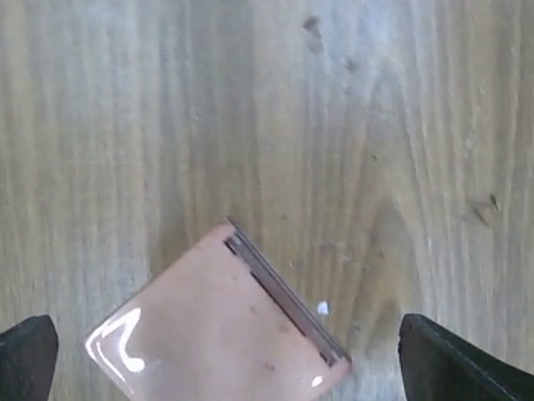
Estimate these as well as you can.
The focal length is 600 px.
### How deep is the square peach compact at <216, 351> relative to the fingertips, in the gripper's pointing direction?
25mm.

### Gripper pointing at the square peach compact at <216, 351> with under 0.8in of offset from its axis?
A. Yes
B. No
B

